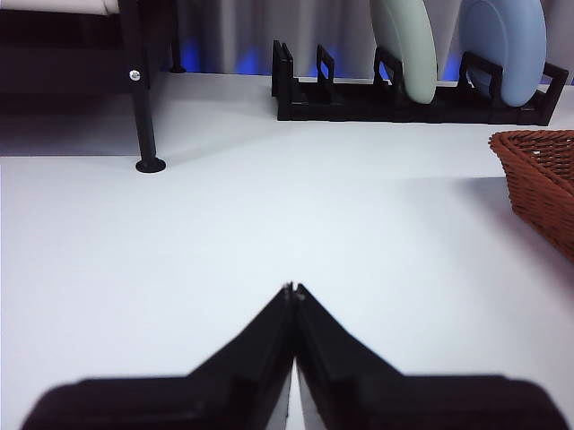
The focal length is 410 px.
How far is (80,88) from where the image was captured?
340 mm

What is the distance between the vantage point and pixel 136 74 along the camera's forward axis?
343 millimetres

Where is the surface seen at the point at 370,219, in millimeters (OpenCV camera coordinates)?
(67, 4, 356)

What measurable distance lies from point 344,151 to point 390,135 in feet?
0.287

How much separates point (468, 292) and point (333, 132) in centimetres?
29.2

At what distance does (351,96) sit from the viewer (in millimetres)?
584

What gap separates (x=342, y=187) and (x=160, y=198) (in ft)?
0.558

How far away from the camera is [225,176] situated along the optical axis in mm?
402

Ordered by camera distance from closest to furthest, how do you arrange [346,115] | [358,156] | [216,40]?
[358,156] < [346,115] < [216,40]

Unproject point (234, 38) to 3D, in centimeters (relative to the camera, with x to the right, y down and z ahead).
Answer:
(-10.0, -29.9, 68.7)

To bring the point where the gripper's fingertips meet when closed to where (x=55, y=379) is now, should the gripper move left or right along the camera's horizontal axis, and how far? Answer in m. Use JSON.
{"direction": "left", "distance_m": 0.123}

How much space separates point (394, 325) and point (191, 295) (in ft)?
0.433

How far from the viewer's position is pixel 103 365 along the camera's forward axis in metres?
0.221

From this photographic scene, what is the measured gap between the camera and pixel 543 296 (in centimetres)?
29.1

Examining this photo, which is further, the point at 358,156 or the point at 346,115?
the point at 346,115

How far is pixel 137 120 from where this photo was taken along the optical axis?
0.372 m

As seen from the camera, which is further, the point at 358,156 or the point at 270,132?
the point at 270,132

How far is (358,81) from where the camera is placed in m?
0.723

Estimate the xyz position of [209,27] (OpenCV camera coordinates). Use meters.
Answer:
(-0.140, -0.312, 0.678)

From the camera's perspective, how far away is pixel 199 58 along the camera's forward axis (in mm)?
711

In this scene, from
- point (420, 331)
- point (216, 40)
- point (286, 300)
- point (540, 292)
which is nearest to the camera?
point (286, 300)

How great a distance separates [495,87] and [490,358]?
44.3 centimetres

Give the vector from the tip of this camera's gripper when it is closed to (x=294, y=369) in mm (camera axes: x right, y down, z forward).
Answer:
(0, 50, 70)

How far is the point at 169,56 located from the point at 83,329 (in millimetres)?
568

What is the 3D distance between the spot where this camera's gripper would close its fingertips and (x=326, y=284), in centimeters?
15.5

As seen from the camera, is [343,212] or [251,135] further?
[251,135]

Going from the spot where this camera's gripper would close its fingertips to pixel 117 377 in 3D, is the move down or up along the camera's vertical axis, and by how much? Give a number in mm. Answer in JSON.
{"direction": "down", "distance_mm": 59}
